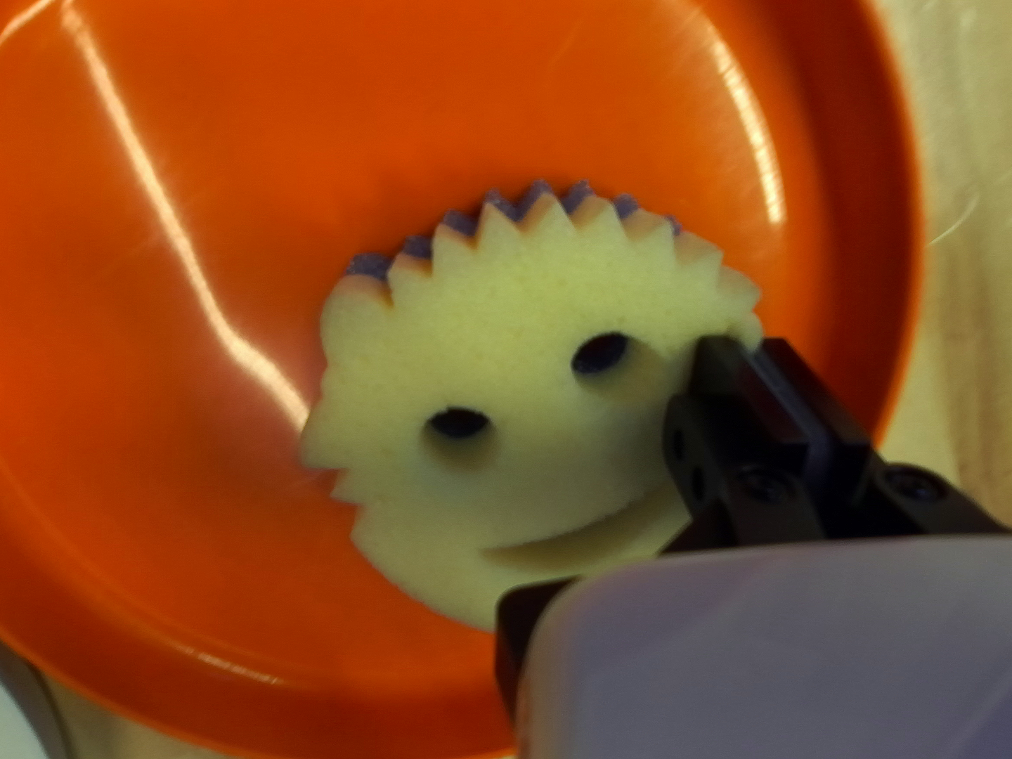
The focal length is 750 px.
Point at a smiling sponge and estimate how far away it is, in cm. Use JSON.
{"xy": [512, 336], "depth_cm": 15.1}
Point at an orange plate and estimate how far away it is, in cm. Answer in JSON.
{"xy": [105, 172], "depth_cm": 17.7}
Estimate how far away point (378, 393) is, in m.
0.16
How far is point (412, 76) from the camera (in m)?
0.17
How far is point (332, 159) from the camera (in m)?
0.18
